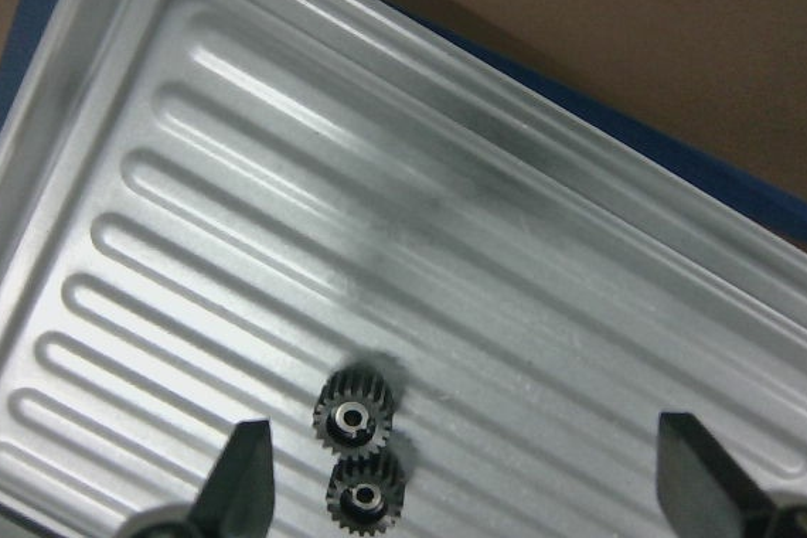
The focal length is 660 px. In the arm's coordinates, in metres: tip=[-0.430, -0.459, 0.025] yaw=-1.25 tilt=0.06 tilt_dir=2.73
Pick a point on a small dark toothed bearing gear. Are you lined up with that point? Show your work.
Small dark toothed bearing gear: at (354, 409)
Spot straight below the gripper: (457, 388)
Gap right in the picture ≈ -0.028 m
Gap up in the picture ≈ -0.003 m
Picture right, in the arm's axes = (cos(yaw), sin(yaw)) = (cos(-1.25), sin(-1.25)) = (0.315, -0.949)
Picture up, in the arm's axes = (-sin(yaw), cos(yaw)) = (0.949, 0.315)
Move = gap right * picture right + gap up * picture up = -0.028 * (0.315, -0.949) + (-0.003) * (0.949, 0.315) = (-0.012, 0.026) m
New position = tip + move = (-0.430, -0.459) + (-0.012, 0.026) = (-0.442, -0.433) m
Distance to move = sqrt((-0.012)^2 + 0.026^2) = 0.029 m
Lined up (within 0.02 m)? 0.029 >= 0.02, so no
